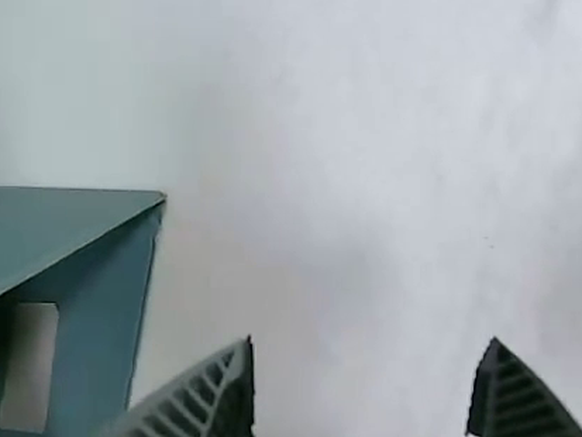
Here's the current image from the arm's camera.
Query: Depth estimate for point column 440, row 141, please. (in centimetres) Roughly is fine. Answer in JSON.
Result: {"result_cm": 19}
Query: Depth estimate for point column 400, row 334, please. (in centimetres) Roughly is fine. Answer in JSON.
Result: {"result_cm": 19}
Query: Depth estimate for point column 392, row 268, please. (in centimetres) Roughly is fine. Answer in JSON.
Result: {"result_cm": 19}
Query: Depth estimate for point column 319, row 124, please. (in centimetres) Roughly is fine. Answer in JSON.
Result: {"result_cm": 21}
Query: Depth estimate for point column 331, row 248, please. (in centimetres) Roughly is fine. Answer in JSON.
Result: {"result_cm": 20}
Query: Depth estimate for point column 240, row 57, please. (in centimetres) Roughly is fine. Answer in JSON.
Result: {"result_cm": 22}
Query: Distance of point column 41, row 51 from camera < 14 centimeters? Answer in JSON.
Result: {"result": false}
